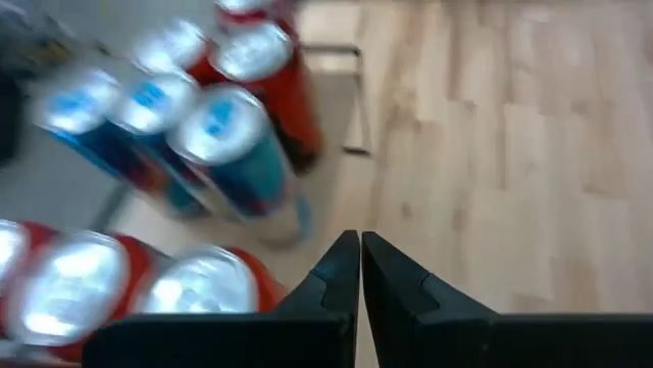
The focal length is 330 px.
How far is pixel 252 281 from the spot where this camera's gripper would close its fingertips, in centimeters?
6.8

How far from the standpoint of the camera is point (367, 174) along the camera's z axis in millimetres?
476

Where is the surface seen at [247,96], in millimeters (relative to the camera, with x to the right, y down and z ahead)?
(-47, -52, 189)

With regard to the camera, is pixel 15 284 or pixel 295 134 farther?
pixel 295 134

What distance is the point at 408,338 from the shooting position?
0.199ft

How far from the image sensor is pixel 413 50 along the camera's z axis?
58.7cm

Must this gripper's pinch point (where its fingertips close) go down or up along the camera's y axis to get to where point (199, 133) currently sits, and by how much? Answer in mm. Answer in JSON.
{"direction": "up", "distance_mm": 48}

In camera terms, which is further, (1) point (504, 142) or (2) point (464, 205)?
(1) point (504, 142)

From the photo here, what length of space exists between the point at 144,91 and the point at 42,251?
10.6 centimetres

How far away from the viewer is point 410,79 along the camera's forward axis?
0.55 m

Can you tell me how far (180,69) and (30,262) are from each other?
145mm

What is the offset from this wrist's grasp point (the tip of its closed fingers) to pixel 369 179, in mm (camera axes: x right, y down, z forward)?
(47, -30, 362)

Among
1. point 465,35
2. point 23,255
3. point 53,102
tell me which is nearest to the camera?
point 23,255

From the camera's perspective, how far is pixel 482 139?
1.560ft

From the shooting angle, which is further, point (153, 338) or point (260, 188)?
point (260, 188)

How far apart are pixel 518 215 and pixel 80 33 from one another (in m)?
3.06

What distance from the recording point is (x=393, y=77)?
0.56 metres

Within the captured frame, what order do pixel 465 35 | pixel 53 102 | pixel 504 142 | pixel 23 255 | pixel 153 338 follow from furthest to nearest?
pixel 465 35 > pixel 504 142 > pixel 53 102 > pixel 23 255 > pixel 153 338

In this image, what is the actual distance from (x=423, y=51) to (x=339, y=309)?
0.61 metres

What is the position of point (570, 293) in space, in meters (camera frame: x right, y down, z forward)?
(0.266, 0.117, 0.360)

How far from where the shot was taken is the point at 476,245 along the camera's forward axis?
15.82 inches

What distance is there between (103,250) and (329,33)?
594 millimetres

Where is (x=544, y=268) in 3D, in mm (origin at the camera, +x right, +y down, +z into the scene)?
(247, 93, 377)

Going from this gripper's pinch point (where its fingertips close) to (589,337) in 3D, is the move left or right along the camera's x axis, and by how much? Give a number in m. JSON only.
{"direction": "right", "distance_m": 0.017}

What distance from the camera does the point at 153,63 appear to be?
0.24 m

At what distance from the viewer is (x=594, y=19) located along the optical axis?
21.88 inches

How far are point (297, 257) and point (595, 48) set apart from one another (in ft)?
1.93
